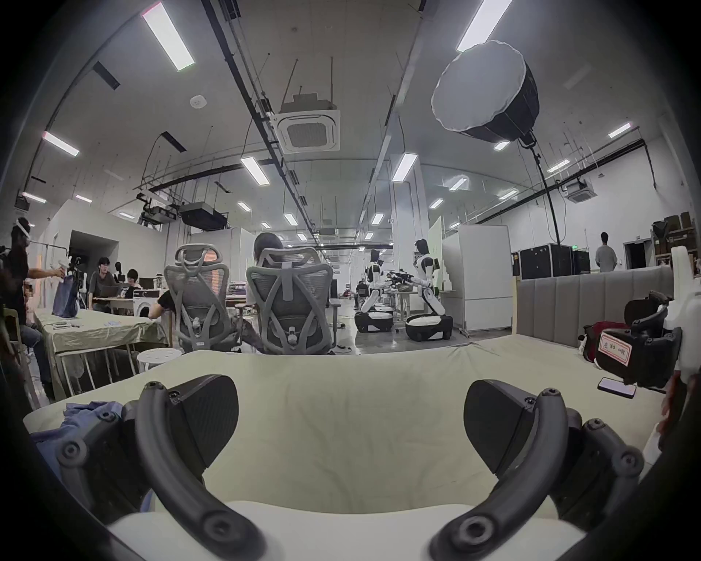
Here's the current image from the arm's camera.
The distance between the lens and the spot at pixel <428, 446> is 321 millimeters.
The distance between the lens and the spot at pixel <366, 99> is 3422 millimeters.
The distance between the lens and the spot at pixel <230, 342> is 1324 millimeters.
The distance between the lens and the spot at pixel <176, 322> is 1067 millimeters.
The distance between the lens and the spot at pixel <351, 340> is 3120 millimeters.
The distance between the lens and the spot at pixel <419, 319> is 2963 millimeters.
